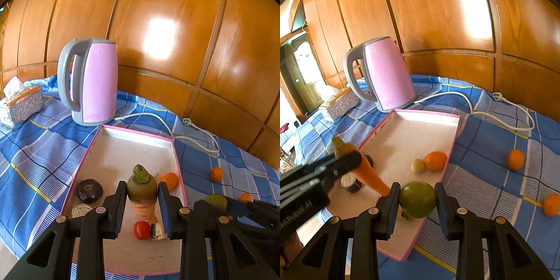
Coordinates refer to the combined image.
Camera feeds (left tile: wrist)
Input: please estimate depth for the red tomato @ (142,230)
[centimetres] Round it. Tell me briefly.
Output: About 15 cm from the camera.
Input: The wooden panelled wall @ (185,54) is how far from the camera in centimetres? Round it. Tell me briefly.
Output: Approximately 38 cm.
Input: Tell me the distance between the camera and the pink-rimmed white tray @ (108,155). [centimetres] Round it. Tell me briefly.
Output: Close to 28 cm.
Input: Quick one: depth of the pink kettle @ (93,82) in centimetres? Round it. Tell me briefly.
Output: 29 cm.
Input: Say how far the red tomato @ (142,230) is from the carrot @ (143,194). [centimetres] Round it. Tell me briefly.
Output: It's about 10 cm.
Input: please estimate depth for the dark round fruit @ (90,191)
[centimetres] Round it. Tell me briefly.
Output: Its depth is about 18 cm.
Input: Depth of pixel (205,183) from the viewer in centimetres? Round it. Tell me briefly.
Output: It's roughly 28 cm from the lens.
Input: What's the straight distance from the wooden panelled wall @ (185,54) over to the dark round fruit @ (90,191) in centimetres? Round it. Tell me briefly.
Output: 50 cm or so.
